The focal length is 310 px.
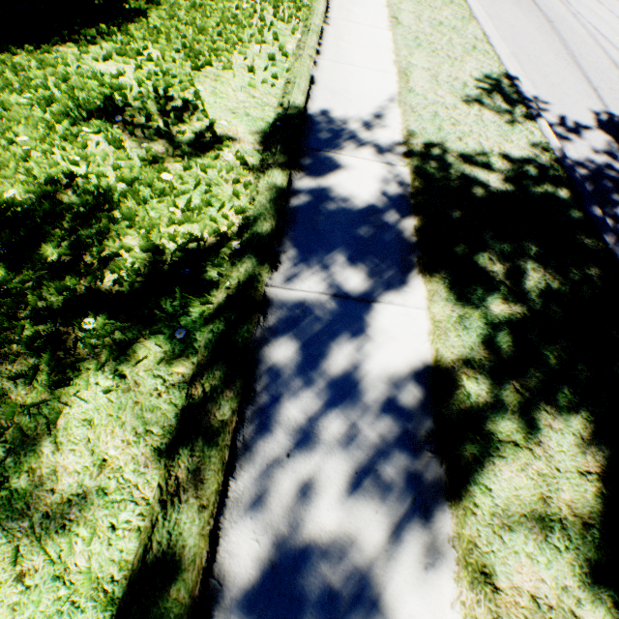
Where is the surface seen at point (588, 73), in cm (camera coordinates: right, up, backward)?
(543, 460, -602)

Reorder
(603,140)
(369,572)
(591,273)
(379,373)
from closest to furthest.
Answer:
(369,572) → (379,373) → (591,273) → (603,140)

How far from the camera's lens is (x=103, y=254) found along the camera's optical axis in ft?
7.38

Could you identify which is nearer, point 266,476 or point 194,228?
point 266,476

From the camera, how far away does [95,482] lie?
1.54 metres

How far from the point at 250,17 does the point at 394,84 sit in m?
2.74

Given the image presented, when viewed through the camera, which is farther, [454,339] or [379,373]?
[454,339]

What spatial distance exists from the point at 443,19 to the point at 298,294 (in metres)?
7.47

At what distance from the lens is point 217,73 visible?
3932 mm

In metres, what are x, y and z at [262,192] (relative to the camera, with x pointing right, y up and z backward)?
(-0.41, 1.02, -2.72)

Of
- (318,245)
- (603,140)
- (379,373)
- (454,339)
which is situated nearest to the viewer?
(379,373)

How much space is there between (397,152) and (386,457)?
306 centimetres

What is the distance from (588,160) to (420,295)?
12.7ft

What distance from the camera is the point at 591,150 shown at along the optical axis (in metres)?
4.27

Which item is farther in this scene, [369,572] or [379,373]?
[379,373]

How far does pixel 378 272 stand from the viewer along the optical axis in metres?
2.40

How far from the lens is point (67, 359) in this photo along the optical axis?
1.83 m

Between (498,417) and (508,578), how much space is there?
782 millimetres

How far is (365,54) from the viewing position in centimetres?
468

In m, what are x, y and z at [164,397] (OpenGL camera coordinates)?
(-0.84, -0.51, -1.79)

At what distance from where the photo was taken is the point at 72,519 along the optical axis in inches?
57.0

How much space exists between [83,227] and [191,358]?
141cm

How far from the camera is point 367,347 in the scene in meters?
2.04
